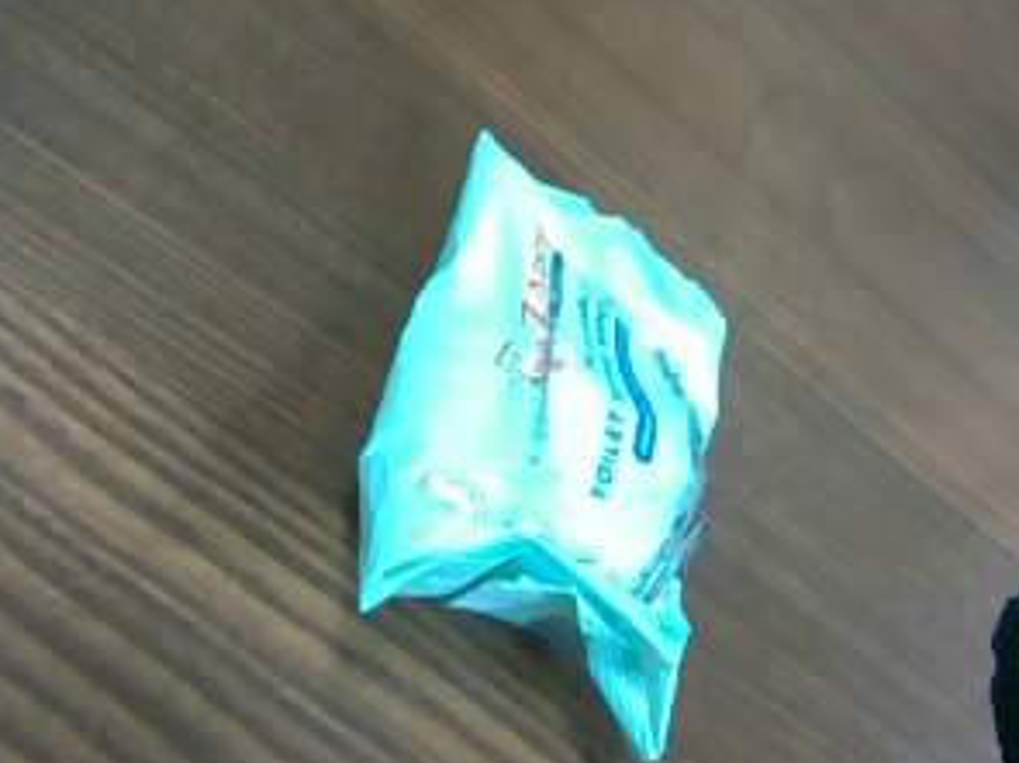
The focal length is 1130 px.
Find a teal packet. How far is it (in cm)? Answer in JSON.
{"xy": [530, 467], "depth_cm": 21.1}
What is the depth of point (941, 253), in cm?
39.0
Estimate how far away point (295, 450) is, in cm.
22.4
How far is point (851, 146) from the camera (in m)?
0.39
